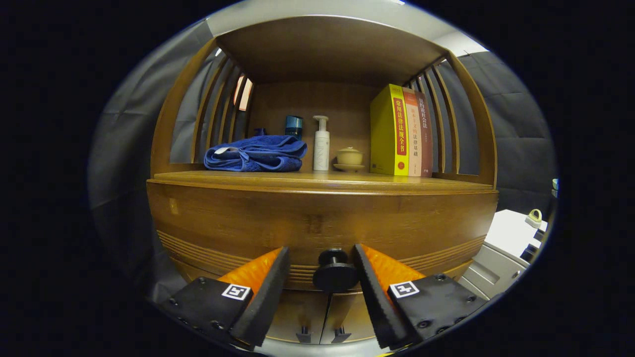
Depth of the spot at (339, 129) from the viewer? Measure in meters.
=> 0.507 m
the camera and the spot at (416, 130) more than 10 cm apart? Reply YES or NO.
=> YES
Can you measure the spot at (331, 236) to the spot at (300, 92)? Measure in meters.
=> 0.546 m
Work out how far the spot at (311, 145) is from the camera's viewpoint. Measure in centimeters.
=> 52.0 cm
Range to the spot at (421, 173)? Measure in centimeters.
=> 36.0 cm
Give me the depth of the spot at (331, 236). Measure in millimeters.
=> 134 mm
